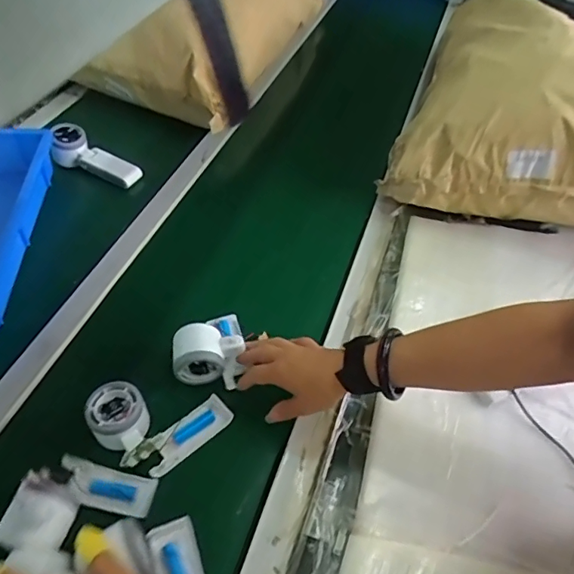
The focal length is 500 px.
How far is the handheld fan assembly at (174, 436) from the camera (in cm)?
53.5
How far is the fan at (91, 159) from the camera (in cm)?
85.0
